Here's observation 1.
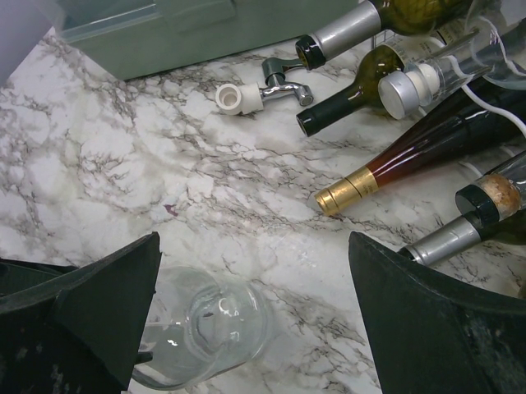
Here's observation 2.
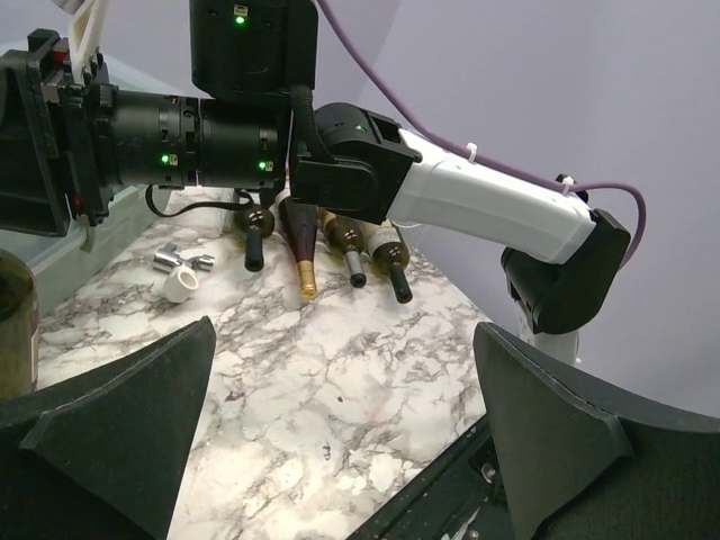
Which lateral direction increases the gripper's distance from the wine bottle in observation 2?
right
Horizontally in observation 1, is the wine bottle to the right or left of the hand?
right
